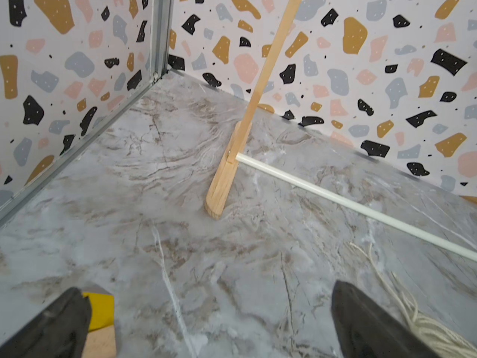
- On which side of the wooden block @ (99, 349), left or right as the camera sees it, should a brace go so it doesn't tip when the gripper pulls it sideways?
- right
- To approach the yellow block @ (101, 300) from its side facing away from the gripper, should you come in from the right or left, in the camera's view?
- left
